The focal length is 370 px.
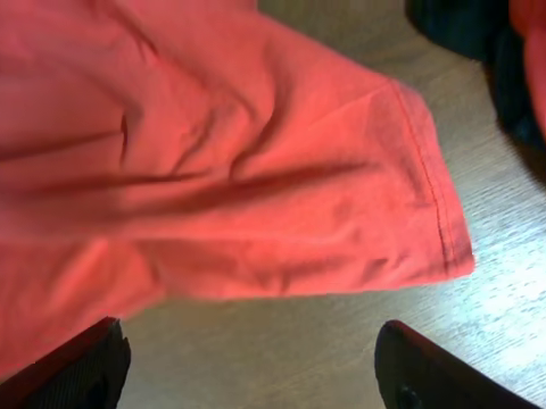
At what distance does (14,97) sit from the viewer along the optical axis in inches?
10.32

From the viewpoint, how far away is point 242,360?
282 millimetres

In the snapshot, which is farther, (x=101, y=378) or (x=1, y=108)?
(x=1, y=108)

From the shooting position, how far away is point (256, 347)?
28.1 cm

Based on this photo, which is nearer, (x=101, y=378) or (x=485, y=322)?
(x=101, y=378)

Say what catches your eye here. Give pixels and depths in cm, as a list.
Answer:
- black garment (470,28): 24.9 cm

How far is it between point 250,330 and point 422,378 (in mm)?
220

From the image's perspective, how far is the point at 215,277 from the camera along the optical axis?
0.906 feet

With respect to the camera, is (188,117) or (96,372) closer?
(96,372)

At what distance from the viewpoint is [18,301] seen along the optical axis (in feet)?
0.910

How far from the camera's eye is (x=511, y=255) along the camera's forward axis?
27.4 centimetres

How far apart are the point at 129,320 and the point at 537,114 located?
0.318 m

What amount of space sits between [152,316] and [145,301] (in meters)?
0.013

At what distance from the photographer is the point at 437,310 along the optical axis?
27.8 centimetres

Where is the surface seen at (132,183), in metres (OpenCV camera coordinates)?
(-0.105, -0.016, 0.269)

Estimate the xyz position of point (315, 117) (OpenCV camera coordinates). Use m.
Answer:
(0.030, -0.062, 0.265)

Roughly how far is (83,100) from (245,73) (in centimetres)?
12.1

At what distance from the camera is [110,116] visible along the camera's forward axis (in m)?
0.264
